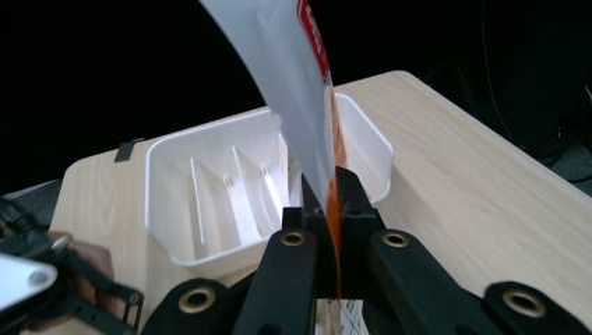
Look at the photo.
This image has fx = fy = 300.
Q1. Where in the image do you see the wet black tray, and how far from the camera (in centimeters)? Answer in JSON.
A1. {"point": null, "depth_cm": null}

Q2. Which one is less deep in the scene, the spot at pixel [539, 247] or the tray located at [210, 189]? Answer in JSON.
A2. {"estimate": "spot at pixel [539, 247]"}

